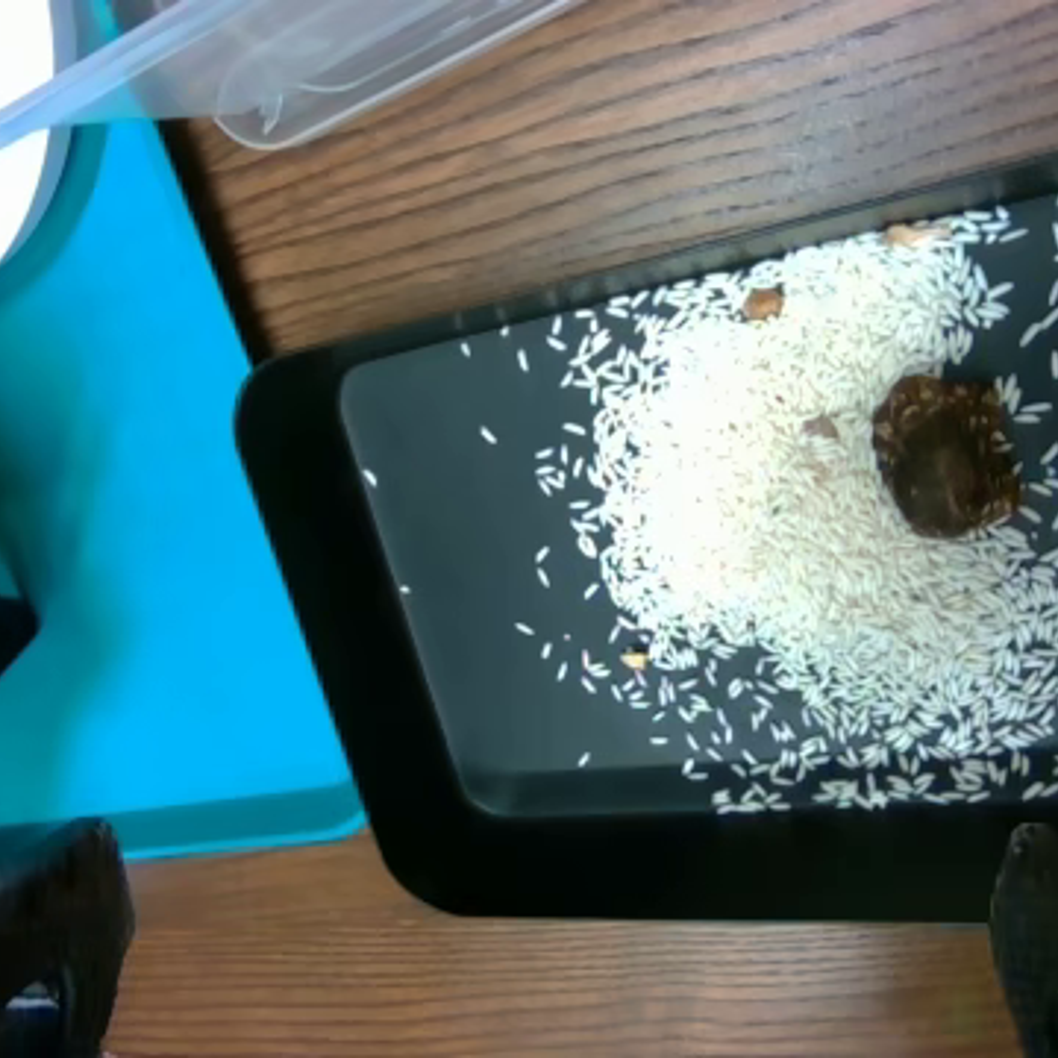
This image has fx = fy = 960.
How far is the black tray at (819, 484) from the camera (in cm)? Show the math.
Actual size ≈ 19.3 cm
Edge pixels: (813, 221), (831, 914)
Size in the image = √((831 − 813)² + (914 − 221)²) = 693 px
Depth = focal length × actual size ÷ size in the image = 960 × 19.3 ÷ 693 = 26.7 cm
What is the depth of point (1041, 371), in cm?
23.6
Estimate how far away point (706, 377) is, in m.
0.263
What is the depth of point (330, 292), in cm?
29.8
